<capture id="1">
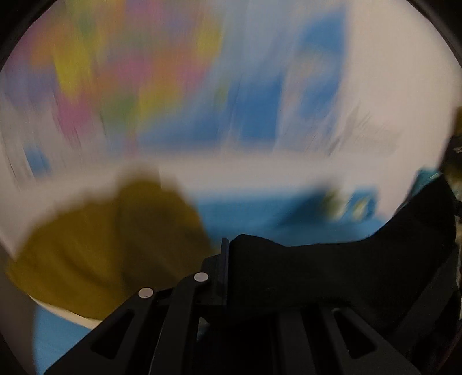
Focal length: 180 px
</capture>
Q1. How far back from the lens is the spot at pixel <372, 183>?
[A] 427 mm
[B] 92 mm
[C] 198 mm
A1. [A] 427 mm

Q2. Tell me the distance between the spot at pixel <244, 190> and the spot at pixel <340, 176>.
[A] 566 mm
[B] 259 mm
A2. [B] 259 mm

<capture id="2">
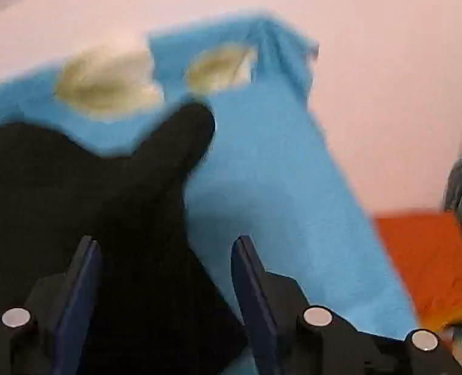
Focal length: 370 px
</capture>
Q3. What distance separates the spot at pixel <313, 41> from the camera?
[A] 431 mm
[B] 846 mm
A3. [A] 431 mm

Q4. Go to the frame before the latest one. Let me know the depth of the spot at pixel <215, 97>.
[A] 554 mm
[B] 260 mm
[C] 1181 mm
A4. [B] 260 mm

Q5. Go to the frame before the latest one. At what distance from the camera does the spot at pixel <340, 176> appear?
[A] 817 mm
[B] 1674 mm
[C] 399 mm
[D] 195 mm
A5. [C] 399 mm

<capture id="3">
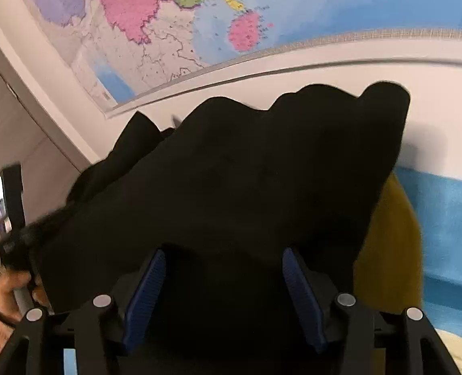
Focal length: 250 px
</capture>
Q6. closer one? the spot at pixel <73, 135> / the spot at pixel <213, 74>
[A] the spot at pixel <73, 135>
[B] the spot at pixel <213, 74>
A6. [B] the spot at pixel <213, 74>

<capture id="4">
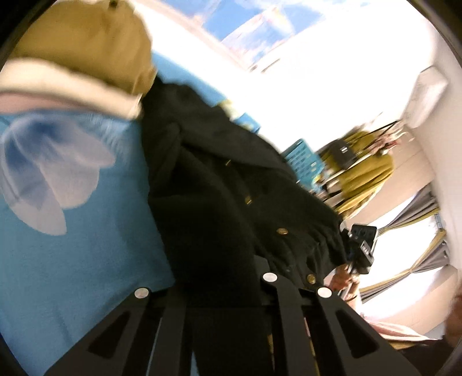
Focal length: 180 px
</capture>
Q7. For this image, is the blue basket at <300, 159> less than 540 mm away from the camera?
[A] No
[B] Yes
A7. [A] No

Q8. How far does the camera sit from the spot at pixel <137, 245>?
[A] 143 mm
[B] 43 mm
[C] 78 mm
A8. [A] 143 mm

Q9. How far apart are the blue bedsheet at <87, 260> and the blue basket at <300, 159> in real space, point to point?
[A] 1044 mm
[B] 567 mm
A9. [A] 1044 mm

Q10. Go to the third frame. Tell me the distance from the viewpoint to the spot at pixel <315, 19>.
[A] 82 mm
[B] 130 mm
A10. [B] 130 mm

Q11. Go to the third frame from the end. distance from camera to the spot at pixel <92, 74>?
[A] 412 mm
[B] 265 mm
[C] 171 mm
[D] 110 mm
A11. [A] 412 mm

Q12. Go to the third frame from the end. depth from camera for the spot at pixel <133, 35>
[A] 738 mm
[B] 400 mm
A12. [B] 400 mm

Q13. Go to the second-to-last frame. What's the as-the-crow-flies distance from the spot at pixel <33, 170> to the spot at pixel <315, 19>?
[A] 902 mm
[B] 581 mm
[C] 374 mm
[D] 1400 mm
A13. [D] 1400 mm

